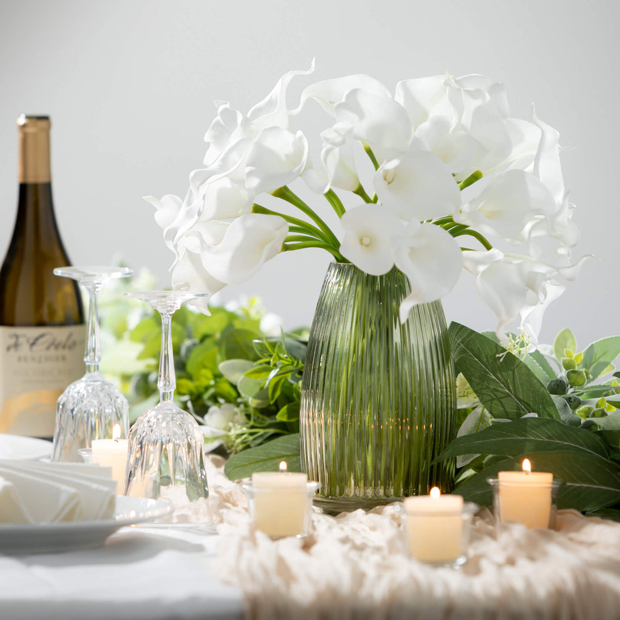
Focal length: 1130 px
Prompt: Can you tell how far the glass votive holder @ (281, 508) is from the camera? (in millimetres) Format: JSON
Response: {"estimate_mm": 820}

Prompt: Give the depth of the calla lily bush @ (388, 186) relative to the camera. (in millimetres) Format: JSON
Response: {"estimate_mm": 886}

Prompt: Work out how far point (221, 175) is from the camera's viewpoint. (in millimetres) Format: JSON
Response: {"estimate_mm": 890}

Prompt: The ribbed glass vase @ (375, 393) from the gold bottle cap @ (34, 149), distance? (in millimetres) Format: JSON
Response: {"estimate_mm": 475}

